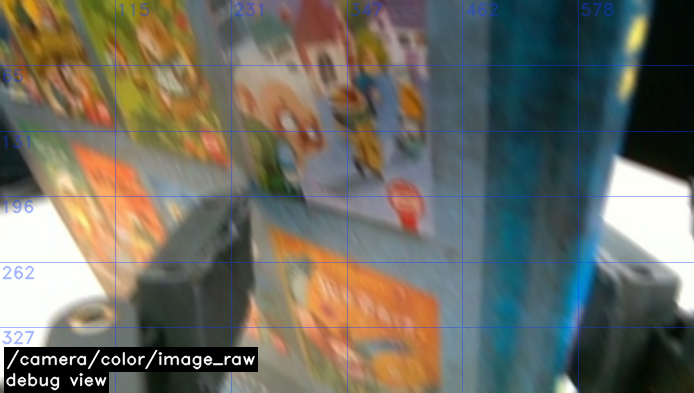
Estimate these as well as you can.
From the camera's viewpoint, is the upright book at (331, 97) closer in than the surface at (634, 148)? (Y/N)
Y.
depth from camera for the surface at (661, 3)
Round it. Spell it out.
One hundred nineteen centimetres.
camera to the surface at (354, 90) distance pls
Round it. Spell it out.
Seven centimetres.
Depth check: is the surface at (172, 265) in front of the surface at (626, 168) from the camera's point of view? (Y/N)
Y.
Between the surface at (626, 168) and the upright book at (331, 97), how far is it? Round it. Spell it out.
Sixty-one centimetres.
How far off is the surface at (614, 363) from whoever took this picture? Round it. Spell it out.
Seven centimetres.
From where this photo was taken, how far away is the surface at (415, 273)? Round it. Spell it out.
Eight centimetres.
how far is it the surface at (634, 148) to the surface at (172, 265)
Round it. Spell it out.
One hundred fifty-one centimetres.
